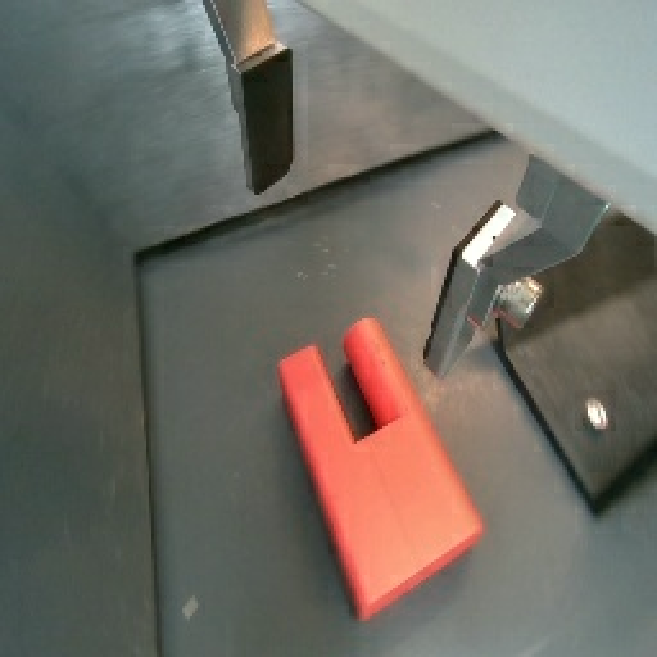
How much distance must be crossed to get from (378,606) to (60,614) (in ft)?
0.408

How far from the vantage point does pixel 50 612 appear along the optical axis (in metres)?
0.148

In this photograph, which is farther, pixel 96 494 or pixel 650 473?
pixel 650 473

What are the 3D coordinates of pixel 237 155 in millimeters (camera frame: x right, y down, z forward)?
(-61, -96, 292)

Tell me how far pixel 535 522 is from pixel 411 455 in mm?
68

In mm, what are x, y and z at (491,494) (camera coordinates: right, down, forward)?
(87, 62, 203)

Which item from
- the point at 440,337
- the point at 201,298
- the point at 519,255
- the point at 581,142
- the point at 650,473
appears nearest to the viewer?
the point at 581,142

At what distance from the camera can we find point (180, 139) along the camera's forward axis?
283mm

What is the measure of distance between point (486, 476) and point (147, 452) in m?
0.178

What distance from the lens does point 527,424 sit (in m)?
0.219

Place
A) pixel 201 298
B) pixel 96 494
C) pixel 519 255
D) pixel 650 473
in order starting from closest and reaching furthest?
pixel 519 255 → pixel 96 494 → pixel 650 473 → pixel 201 298

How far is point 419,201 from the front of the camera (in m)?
0.310

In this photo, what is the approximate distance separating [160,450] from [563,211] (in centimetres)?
20.7

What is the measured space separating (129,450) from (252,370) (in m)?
0.074

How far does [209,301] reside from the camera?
0.271 meters

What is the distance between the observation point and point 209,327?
26.0cm

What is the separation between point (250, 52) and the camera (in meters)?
0.146

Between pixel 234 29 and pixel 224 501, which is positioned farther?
pixel 224 501

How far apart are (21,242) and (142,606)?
0.158 metres

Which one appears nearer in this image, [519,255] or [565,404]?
[519,255]

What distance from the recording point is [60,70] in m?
0.264

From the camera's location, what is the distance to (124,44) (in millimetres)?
271

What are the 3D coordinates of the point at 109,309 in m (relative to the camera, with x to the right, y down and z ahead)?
(-0.127, -0.010, 0.240)
